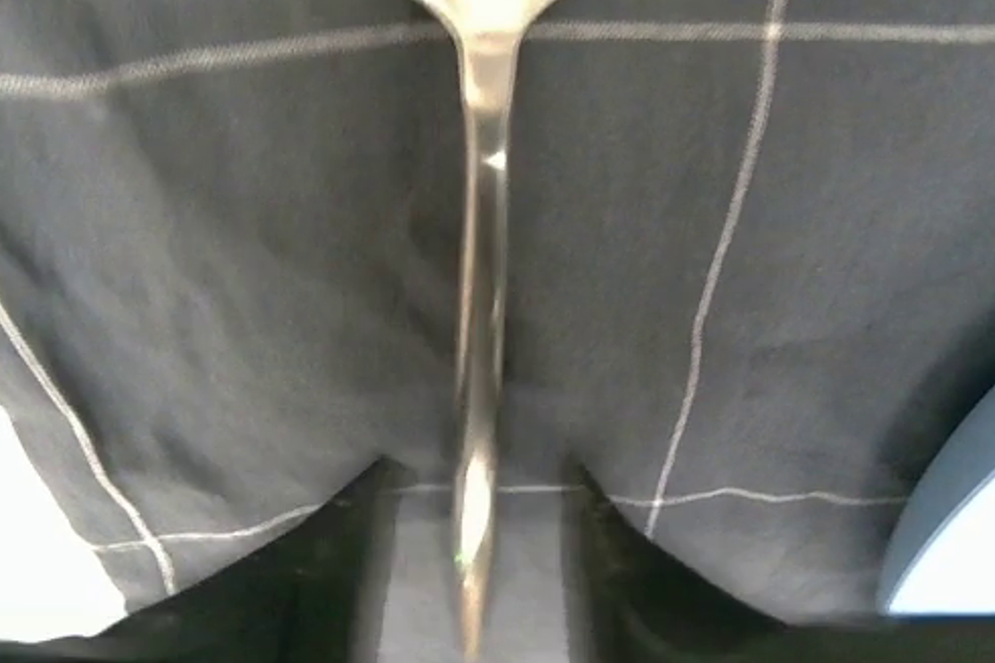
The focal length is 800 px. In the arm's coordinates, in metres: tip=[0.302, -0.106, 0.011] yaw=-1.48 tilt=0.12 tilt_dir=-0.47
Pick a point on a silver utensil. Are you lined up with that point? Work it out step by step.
Silver utensil: pixel (487, 191)
Where the gripper would land: (472, 469)
Gap right in the image ≈ 0.004 m
Gap up in the image ≈ 0.063 m
Image right, in the arm's axes = (cos(yaw), sin(yaw)) = (cos(-1.48), sin(-1.48)) = (0.091, -0.996)
Image up, in the arm's axes = (-sin(yaw), cos(yaw)) = (0.996, 0.091)
Move = gap right * image right + gap up * image up = 0.004 * (0.091, -0.996) + 0.063 * (0.996, 0.091) = (0.063, 0.002) m
Goal = tip + move = (0.302, -0.106) + (0.063, 0.002) = (0.365, -0.104) m
Distance to move = sqrt(0.063^2 + 0.002^2) = 0.063 m
Lined up (within 0.02 m)? 0.063 >= 0.02, so no
